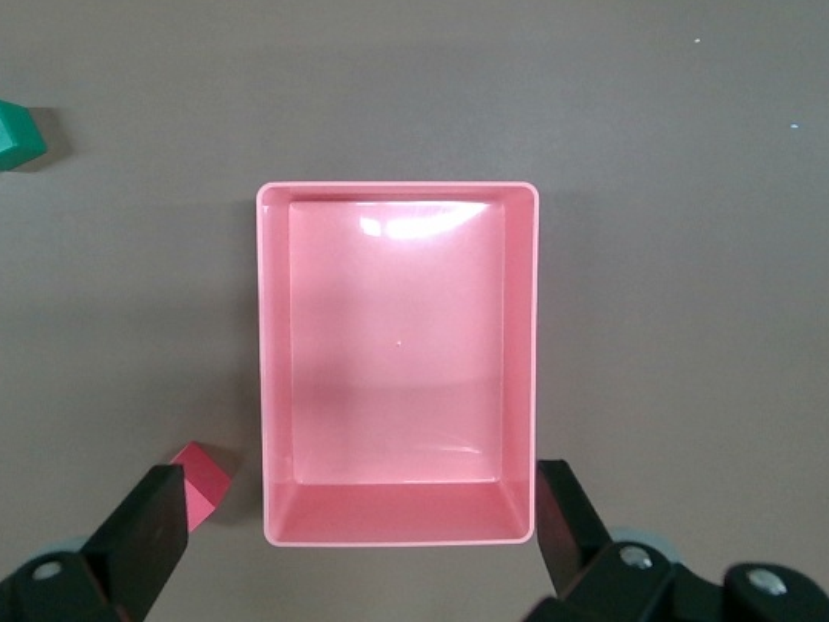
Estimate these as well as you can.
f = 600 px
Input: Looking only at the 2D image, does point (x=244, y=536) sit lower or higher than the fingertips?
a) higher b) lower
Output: b
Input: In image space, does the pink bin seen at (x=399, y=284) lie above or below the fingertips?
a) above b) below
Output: a
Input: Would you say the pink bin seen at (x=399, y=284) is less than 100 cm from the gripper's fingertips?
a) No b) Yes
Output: b
